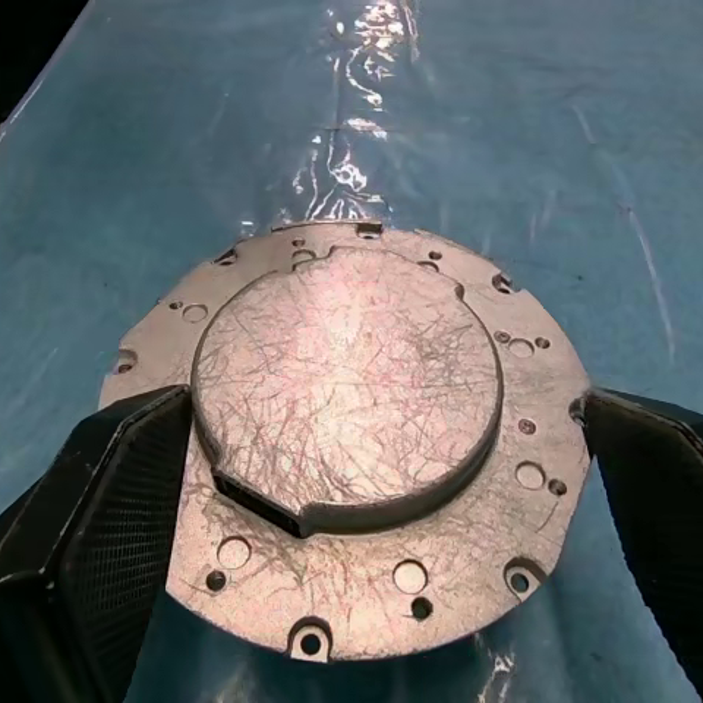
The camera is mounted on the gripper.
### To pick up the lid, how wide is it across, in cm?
7.8

